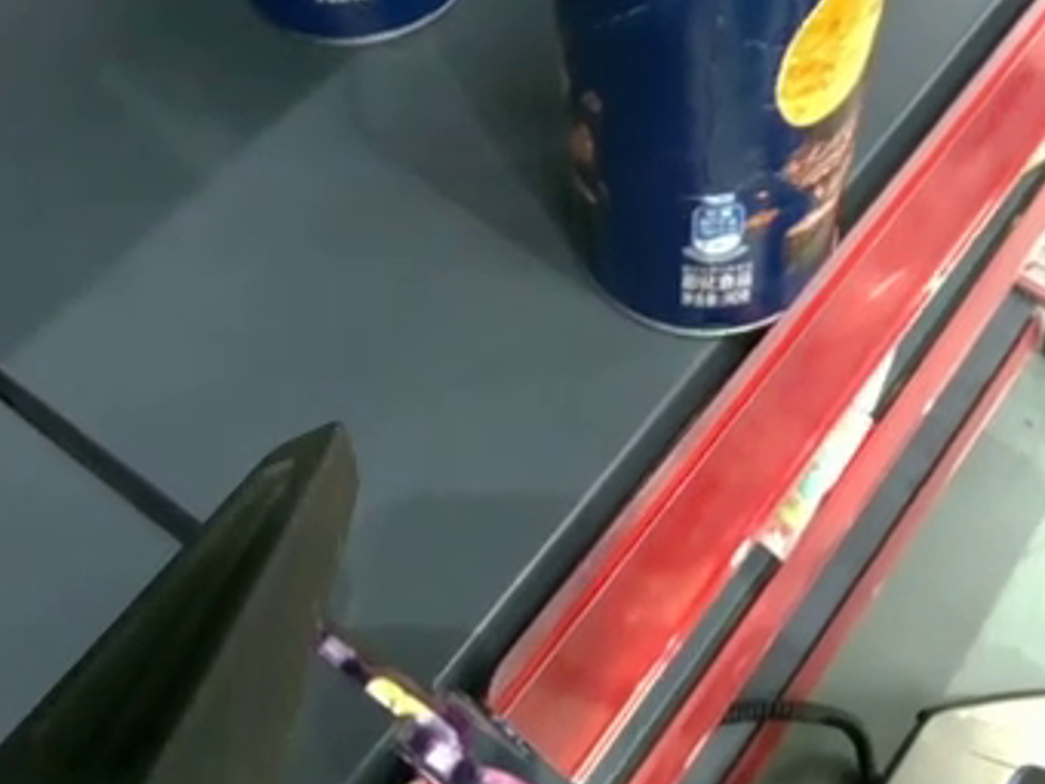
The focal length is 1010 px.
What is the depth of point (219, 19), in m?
0.29
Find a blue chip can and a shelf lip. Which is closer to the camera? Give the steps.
Blue chip can: pixel (720, 29), depth ~ 17.4 cm
Shelf lip: pixel (610, 628), depth ~ 23.0 cm
Compare the depths: 17.4 < 23.0
Answer: blue chip can
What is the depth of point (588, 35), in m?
0.18
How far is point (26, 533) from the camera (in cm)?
22.6
